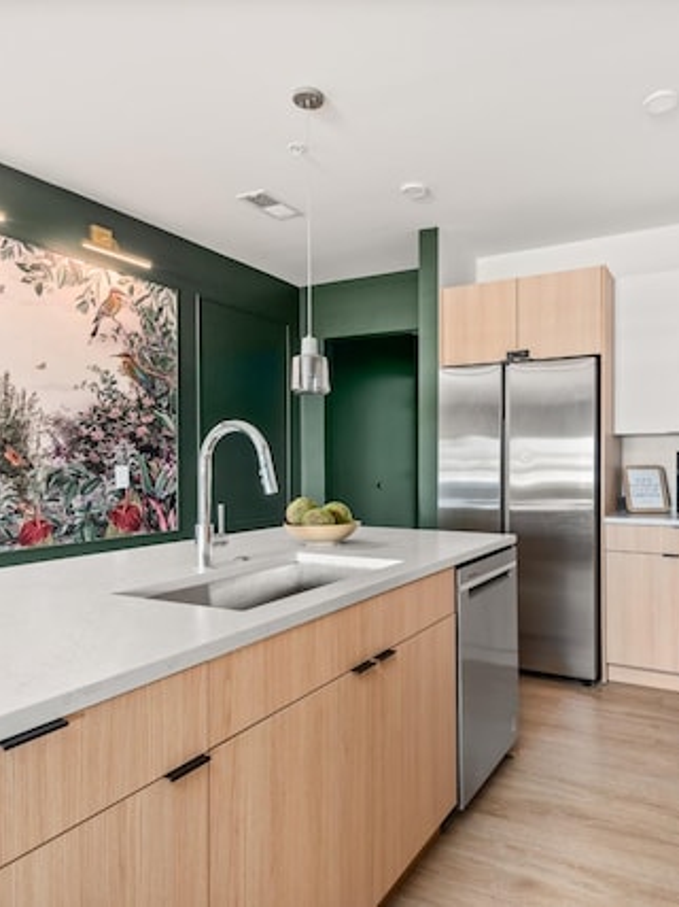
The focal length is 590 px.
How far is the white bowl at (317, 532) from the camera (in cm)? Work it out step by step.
Edge pixels: (286, 530), (359, 526)
Physical size ≈ 25.6 cm
Apparent size = √((359 − 286)² + (530 − 526)²) = 73 px
Depth = focal length × physical size ÷ apparent size = 590 × 25.6 ÷ 73 = 206.9 cm
